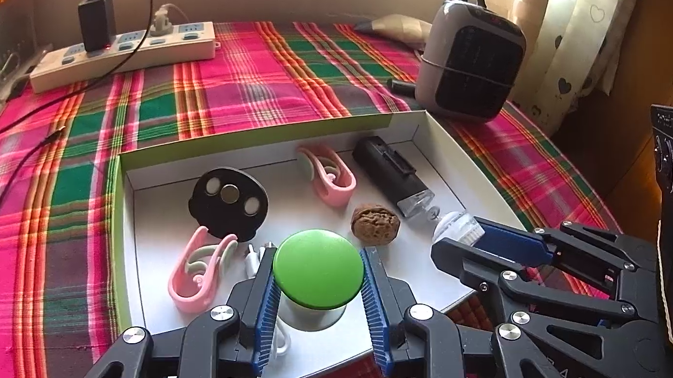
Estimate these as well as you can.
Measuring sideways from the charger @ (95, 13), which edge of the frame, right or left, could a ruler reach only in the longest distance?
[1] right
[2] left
1
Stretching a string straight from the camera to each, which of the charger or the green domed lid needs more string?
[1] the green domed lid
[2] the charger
2
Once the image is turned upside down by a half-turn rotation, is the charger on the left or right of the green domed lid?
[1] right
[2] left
1
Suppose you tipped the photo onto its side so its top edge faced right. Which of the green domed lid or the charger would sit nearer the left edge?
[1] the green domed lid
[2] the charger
1
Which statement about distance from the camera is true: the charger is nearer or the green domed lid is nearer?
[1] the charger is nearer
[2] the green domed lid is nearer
2
